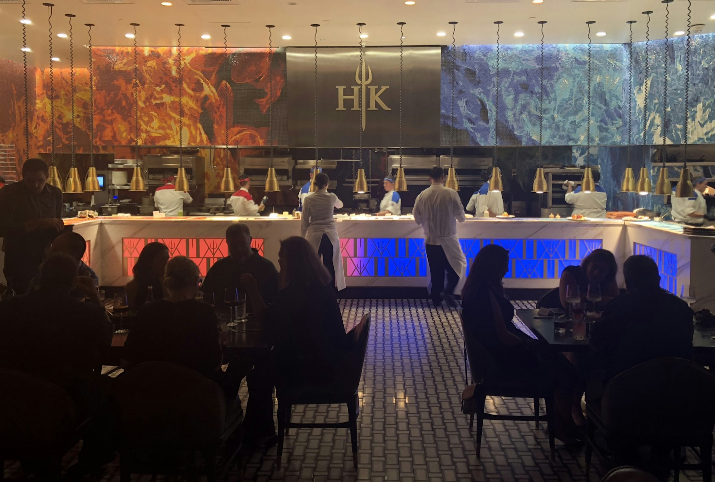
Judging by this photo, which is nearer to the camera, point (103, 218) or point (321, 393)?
point (321, 393)

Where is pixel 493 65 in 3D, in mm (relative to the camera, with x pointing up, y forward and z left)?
(2681, 9441, -2071)

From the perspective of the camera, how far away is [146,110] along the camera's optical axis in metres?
9.62

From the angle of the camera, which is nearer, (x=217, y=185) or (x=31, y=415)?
(x=31, y=415)

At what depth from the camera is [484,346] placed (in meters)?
3.82

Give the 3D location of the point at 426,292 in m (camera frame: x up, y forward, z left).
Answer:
(-0.74, 8.94, -0.99)

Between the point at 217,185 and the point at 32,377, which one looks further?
the point at 217,185

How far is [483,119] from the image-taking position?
951 centimetres

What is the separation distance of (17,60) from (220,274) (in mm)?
8693

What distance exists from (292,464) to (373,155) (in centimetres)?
852

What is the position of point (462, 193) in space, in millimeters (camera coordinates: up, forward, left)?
(901, 11591, -1975)

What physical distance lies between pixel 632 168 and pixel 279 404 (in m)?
7.15

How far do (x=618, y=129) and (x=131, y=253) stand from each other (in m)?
7.58

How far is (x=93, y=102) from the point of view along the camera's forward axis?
954 centimetres

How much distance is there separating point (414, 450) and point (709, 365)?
6.09 ft

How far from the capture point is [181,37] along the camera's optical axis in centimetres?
874

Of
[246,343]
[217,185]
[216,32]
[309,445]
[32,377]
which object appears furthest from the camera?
[217,185]

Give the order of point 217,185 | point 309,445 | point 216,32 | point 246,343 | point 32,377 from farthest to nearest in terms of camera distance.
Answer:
point 217,185, point 216,32, point 309,445, point 246,343, point 32,377

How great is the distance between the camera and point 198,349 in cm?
303

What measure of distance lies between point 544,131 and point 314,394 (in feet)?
23.5

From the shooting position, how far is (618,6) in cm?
709

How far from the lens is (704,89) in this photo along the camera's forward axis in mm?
8728

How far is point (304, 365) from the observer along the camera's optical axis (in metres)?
3.60
